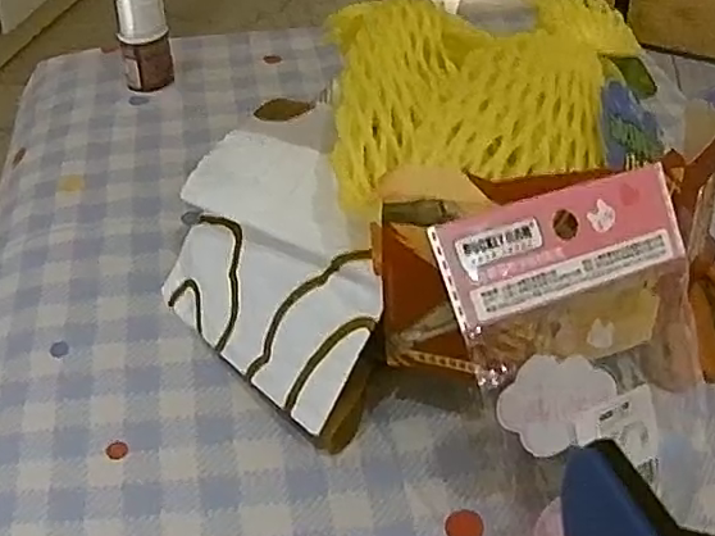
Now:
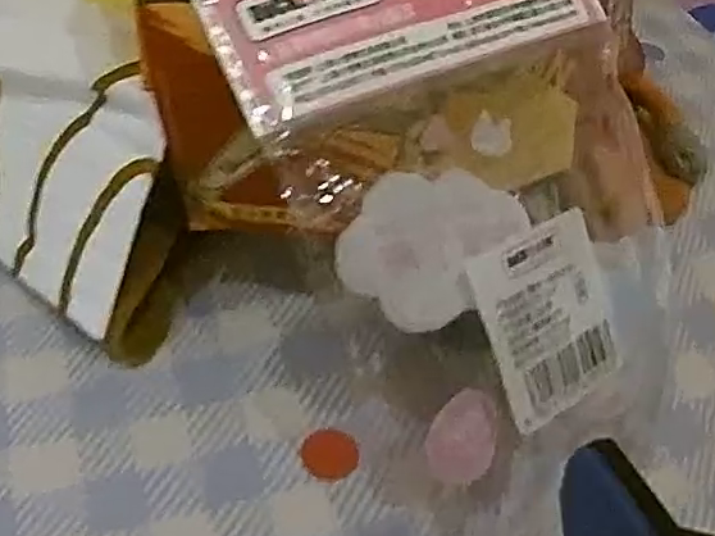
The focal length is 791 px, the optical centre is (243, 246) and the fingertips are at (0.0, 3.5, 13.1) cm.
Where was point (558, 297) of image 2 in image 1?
[628, 440]
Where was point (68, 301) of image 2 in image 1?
[292, 406]
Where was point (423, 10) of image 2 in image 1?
[568, 251]
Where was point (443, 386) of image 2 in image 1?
[545, 487]
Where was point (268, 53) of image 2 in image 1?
[473, 277]
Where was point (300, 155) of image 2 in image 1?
[485, 345]
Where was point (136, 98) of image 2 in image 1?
[365, 274]
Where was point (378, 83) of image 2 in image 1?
[537, 301]
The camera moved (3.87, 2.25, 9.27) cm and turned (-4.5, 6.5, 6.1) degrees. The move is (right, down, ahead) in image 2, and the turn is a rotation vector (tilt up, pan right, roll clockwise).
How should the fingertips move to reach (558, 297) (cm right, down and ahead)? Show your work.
Match in image 1: (628, 440)
Lens distortion: too large to triangulate
Estimated depth ≈ 16.1 cm
Right of the camera ≈ 6.8 cm
Down from the camera ≈ 1.1 cm
From the fingertips = (right, down, depth) − fingertips = (6.8, 1.1, 16.1) − (0.0, 3.5, 13.1) = (6.8, -2.4, 3.0) cm
Between the fingers? no
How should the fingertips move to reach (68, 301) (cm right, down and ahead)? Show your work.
Match in image 1: (292, 406)
Lens distortion: small
With the camera's turn undone = (292, 406) rotated by (4.5, -6.5, -6.1) degrees = (215, 341)
Parallax in x = 215 − 68 = 147 px
Pixels from centre = 215 − 243 = -28 px
Depth = (focal length × move right − pixels from centre × move ahead) ÷ parallax = (791 × 3.87 − (-28) × 9.27) ÷ 147 = (3061.17 − (-259.56)) ÷ 147 = 3320.73 ÷ 147 = 22.6 cm
Right of the camera = (x − centre x) × depth ÷ focal length = (68 − 243) × 22.6 ÷ 791 = -5.0 cm
Down from the camera = (y − centre y) × depth ÷ focal length = (301 − 246) × 22.6 ÷ 791 = 1.6 cm
From the fingertips = (right, down, depth) − fingertips = (-5.0, 1.6, 22.6) − (0.0, 3.5, 13.1) = (-5.0, -1.9, 9.5) cm
Between the fingers? no
